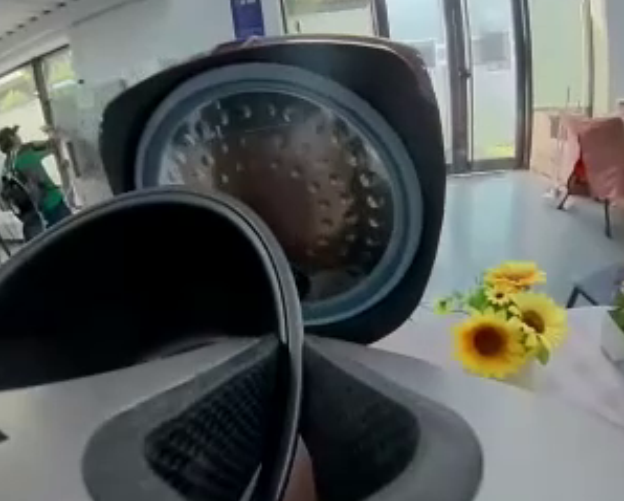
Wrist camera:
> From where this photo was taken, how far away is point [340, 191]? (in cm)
22.2cm.
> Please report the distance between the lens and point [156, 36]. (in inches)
96.5in, roughly.
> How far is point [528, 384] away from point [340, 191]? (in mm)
I'd say 437mm.
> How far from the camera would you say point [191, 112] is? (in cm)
I'd say 20.0cm.
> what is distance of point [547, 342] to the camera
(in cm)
That's 34.3cm.
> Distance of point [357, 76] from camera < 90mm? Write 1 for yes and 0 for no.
0
